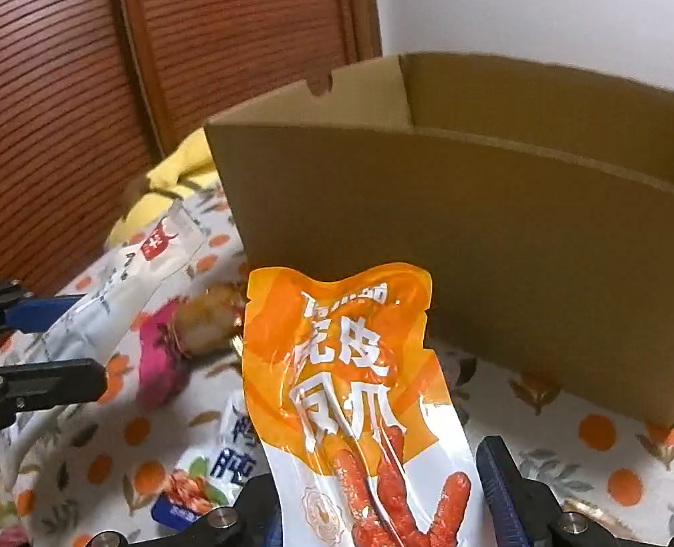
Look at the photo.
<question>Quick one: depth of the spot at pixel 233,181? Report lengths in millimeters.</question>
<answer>Approximately 261 mm.</answer>
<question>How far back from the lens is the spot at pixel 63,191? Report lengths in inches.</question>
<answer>Estimated at 27.9 in.</answer>
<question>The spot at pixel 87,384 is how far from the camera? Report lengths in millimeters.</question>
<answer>Roughly 138 mm.</answer>
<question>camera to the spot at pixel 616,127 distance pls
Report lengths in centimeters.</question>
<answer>27.2 cm.</answer>
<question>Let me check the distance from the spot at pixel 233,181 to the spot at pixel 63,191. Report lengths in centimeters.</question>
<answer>68.6 cm</answer>
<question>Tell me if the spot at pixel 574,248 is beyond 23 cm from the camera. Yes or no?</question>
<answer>No</answer>
